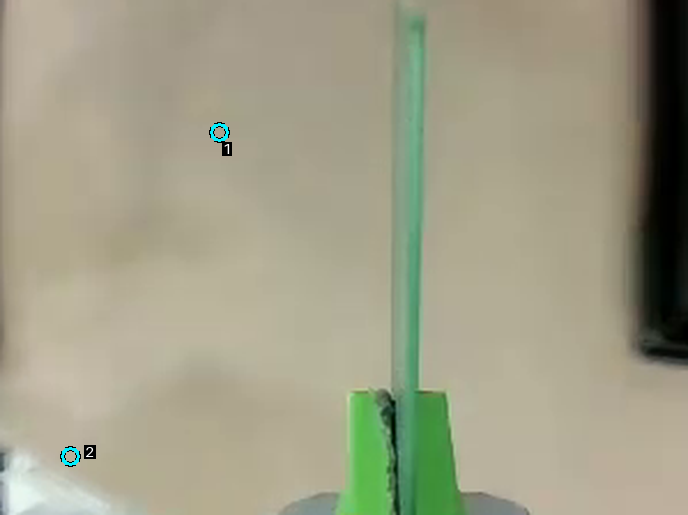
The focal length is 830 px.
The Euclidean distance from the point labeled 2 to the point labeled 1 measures 32.9 cm.
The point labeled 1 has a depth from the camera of 52.0 cm.
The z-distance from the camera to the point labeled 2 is 66.9 cm.
